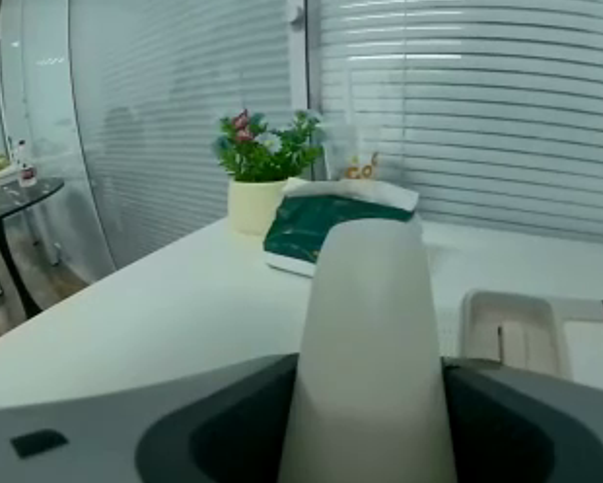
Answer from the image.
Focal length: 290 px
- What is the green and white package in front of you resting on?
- The white tabletop
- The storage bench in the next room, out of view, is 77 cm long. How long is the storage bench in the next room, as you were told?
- The storage bench is 77 cm long.
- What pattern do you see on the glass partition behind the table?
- The glass partition has horizontal stripes across it.
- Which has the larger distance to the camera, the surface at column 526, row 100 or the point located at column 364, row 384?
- The surface at column 526, row 100
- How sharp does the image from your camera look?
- Somewhat soft and blurry
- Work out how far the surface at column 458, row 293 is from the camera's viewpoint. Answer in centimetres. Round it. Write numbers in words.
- Twenty-six centimetres
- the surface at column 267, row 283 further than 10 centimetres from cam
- Yes
